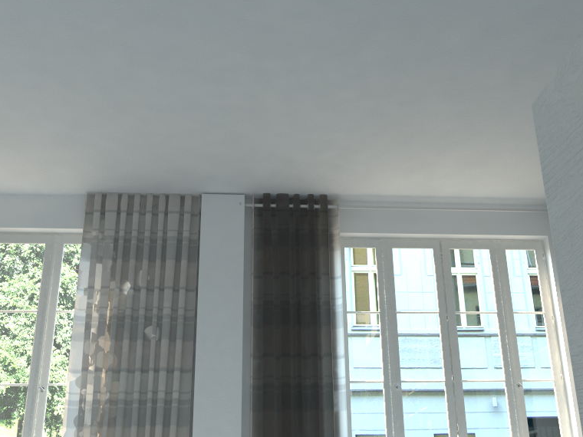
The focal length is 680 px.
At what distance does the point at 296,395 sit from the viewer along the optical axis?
539cm

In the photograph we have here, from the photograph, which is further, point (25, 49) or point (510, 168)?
point (510, 168)

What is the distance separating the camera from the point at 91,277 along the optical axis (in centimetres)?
567

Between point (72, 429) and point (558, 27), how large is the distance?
4.42 metres

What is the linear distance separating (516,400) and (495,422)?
0.90 ft

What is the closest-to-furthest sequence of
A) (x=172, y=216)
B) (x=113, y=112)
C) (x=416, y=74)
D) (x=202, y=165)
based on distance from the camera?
(x=416, y=74), (x=113, y=112), (x=202, y=165), (x=172, y=216)

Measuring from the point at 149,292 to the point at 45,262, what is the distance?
3.16 feet

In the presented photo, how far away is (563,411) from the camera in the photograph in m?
5.69

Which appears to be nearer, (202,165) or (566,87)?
(566,87)

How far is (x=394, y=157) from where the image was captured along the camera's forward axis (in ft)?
17.8

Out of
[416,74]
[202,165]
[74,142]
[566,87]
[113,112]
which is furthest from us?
[202,165]

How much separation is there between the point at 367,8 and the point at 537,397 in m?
3.73

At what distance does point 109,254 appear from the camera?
5.76 metres

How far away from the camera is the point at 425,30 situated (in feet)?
13.1

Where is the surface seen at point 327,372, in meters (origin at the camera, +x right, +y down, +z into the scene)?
(0.29, 1.25, 5.46)

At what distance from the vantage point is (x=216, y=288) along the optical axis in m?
5.68

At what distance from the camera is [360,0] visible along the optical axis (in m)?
3.75

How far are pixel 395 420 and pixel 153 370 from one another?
202cm

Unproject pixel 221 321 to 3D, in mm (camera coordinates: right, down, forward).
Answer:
(-575, 847, 5575)

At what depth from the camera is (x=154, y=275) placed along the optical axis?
578cm

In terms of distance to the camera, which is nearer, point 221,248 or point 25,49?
point 25,49

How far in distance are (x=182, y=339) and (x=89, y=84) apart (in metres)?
2.19

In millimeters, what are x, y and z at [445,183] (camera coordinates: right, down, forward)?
(1339, -303, 5889)
